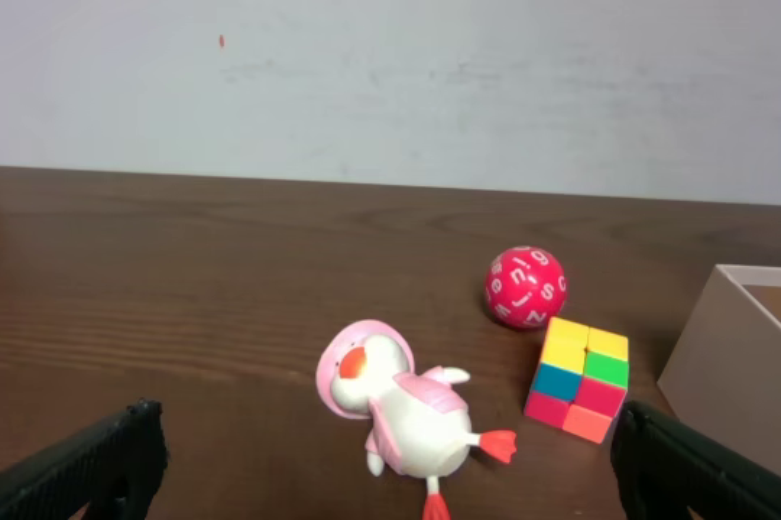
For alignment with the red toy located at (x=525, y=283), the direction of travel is right.
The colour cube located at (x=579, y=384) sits 21.6 cm from the gripper's fingertips.
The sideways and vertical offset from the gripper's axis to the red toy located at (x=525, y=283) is 10.5 cm right and 9.5 cm down.
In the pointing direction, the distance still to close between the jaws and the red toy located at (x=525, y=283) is 23.2 cm.
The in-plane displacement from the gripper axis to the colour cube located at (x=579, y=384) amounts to 11.5 cm right and 11.3 cm down.
